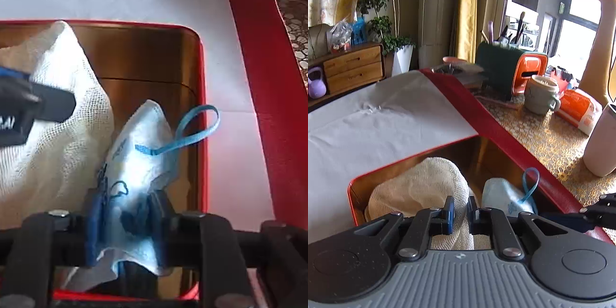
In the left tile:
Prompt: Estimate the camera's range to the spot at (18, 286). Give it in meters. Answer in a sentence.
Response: The spot at (18, 286) appears at a camera distance of 0.063 meters.

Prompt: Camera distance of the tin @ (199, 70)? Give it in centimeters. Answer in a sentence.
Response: The tin @ (199, 70) sits 21.7 centimeters from the camera.

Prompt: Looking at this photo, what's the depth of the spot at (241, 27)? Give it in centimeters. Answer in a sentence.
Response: In this image, the depth of the spot at (241, 27) is roughly 32.8 centimeters.

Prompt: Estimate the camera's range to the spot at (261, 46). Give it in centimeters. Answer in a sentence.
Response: From where the picture was taken, the spot at (261, 46) is about 31.0 centimeters away.

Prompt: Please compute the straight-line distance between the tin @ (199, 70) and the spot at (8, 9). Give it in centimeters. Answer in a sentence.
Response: The Euclidean distance from the tin @ (199, 70) to the spot at (8, 9) measures 26.9 centimeters.

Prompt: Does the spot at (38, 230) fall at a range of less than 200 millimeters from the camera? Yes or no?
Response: yes

